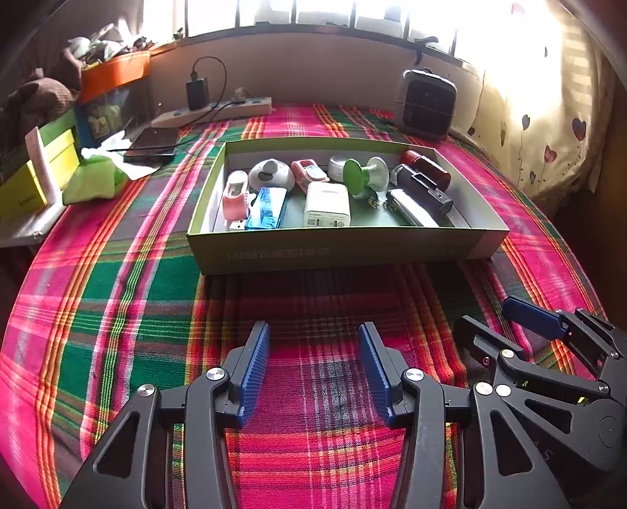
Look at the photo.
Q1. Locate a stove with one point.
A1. The camera can't see the stove from here.

